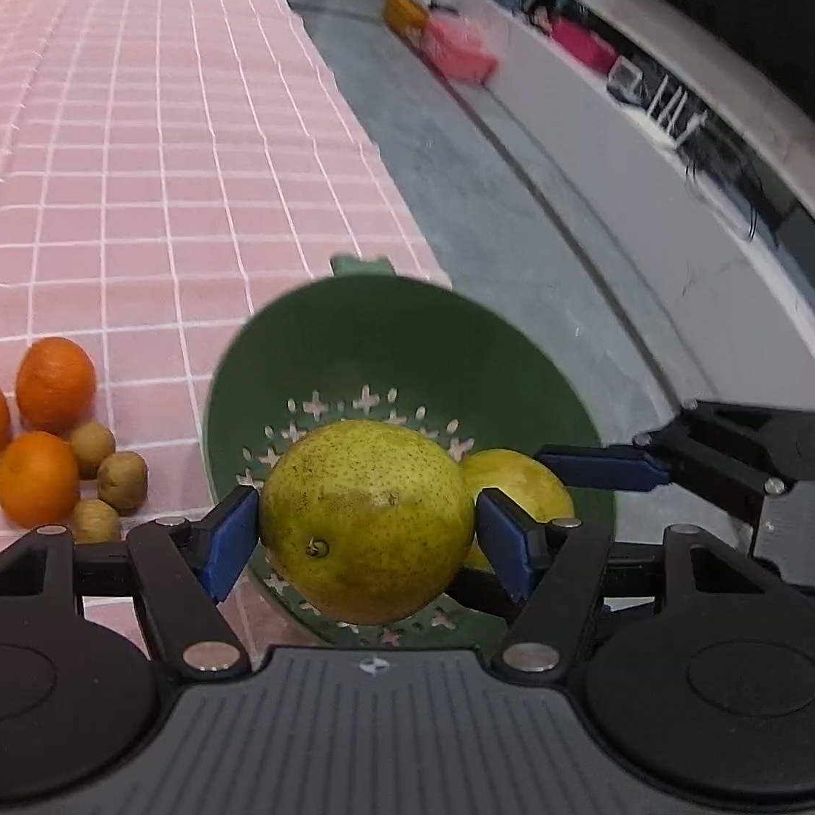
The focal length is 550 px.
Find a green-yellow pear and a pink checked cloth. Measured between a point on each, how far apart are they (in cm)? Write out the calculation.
Green-yellow pear: at (364, 531), depth ≈ 12.3 cm
Pink checked cloth: at (79, 174), depth ≈ 35.3 cm
Gap in the image plane ≈ 28.9 cm
Depth gap = 35.3 − 12.3 = 23.0 cm
Distance = √(gap in the image plane² + depth gap²) = √(28.9² + 23.0²) = 36.9 cm
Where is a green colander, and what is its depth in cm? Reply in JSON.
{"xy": [371, 334], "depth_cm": 28.9}
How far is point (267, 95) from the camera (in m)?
0.51
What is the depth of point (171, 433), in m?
0.27
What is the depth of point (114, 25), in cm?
51.4
